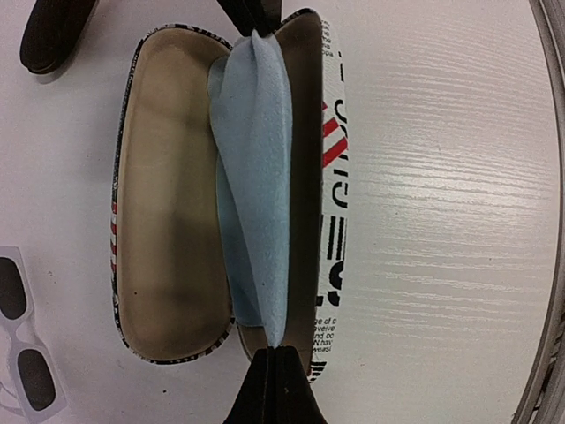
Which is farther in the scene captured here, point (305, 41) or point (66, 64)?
point (66, 64)

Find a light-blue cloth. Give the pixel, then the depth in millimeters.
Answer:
(256, 177), 100 millimeters

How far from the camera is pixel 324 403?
0.453 feet

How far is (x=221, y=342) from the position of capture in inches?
5.43

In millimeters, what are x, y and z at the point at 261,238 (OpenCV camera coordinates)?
(-4, 10, 98)

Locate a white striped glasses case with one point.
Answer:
(330, 204)

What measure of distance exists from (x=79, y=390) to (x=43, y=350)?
0.145 feet

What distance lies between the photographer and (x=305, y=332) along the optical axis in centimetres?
9.2

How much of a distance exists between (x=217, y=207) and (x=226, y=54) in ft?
0.258

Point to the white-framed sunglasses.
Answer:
[22, 352]

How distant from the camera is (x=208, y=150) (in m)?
0.142

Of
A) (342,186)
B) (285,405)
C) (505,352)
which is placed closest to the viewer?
(285,405)

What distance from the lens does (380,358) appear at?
0.134m

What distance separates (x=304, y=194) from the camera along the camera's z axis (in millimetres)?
97

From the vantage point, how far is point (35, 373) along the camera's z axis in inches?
6.24

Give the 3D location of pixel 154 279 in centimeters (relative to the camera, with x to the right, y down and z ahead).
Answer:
(-5.2, 3.1, 12.1)

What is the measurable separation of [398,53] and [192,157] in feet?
0.404

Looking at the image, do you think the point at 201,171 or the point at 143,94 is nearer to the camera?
the point at 143,94

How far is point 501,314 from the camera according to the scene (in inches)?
4.81

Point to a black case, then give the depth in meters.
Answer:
(53,35), 0.165 meters

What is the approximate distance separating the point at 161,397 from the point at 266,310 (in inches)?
5.03
